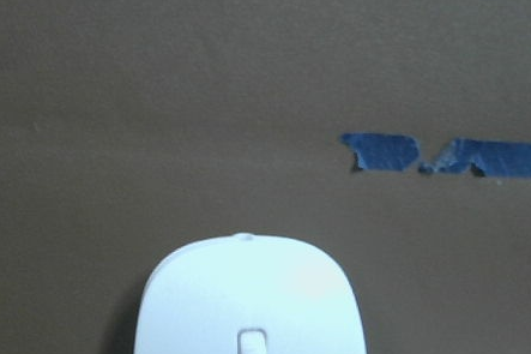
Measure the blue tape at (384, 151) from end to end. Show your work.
True size ≈ 1.9 cm
Endpoints: (352, 150), (419, 153)
Apparent size = √((419 − 352)² + (153 − 150)²) = 67 px
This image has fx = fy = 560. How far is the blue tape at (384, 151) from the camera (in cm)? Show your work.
Depth = focal length × true size / apparent size = 560 × 1.9 / 67 = 15.9 cm
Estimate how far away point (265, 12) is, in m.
0.14
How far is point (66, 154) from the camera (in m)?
0.15
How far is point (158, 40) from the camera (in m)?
0.14
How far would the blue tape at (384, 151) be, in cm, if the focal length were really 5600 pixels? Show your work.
Depth = focal length × true size / apparent size = 5600 × 1.9 / 67 = 158.8 cm
